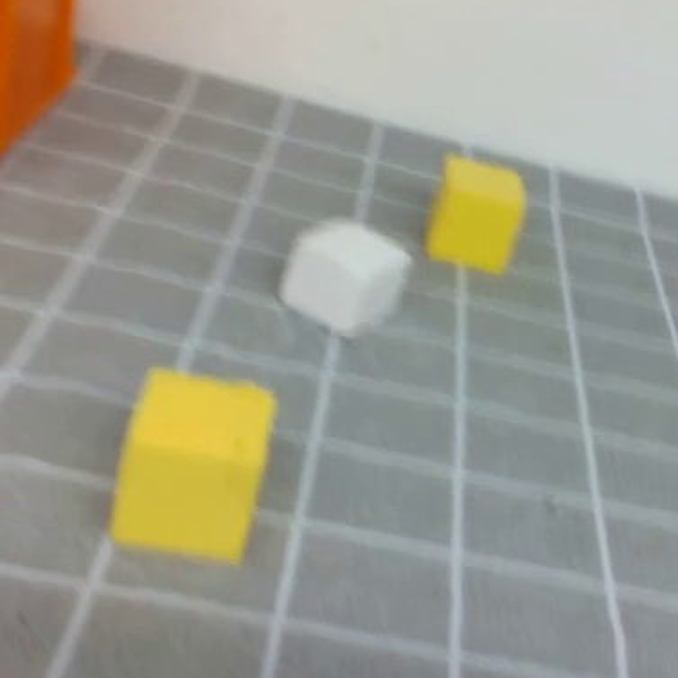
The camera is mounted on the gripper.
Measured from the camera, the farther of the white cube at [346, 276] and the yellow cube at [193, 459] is the white cube.
